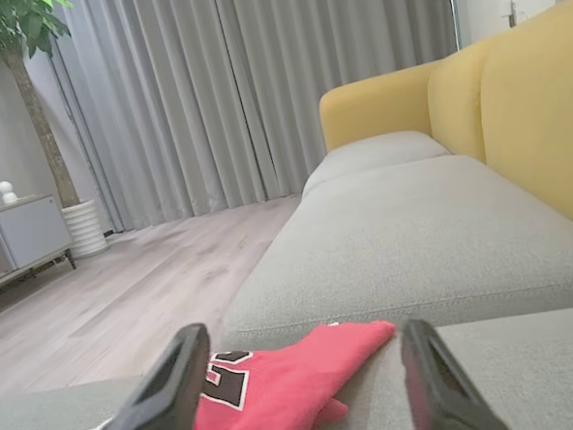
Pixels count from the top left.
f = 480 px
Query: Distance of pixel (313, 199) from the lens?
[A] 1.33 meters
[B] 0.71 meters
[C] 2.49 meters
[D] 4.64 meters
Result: [A]
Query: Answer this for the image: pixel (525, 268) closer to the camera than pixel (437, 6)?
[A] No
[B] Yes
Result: [B]
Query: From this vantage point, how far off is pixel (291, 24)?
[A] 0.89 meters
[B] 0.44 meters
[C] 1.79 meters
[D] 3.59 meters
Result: [D]
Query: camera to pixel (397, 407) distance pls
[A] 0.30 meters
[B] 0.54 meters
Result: [A]
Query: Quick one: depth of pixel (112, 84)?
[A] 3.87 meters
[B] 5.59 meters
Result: [A]
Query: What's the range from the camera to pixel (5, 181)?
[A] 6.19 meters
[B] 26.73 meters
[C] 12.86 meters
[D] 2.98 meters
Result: [D]
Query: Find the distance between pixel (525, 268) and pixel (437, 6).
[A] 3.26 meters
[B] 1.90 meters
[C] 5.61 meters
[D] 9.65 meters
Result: [A]
